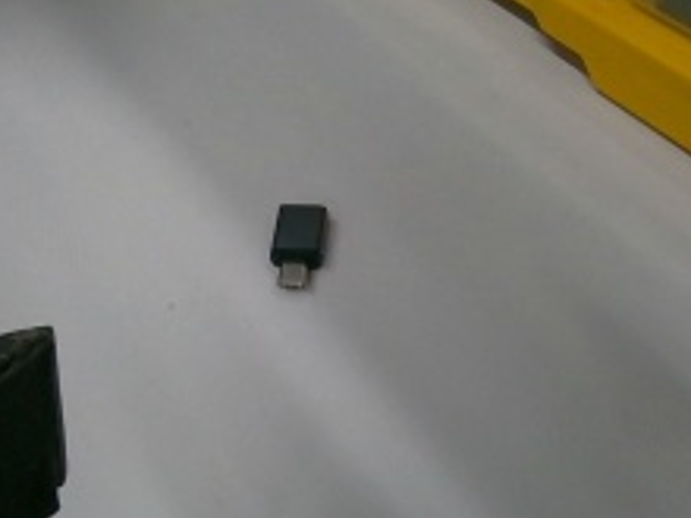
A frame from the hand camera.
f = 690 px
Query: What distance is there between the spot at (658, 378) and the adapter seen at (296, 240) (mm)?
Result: 102 mm
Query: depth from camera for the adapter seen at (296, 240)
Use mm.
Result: 196 mm
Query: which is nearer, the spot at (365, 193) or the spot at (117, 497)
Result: The spot at (117, 497)
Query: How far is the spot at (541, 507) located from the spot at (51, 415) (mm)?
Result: 118 mm
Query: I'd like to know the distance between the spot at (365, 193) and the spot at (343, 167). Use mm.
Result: 13 mm
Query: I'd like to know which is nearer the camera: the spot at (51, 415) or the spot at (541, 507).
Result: The spot at (51, 415)
